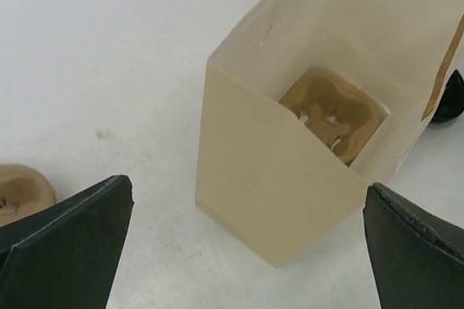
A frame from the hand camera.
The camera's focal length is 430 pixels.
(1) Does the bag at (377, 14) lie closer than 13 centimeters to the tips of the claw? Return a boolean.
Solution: false
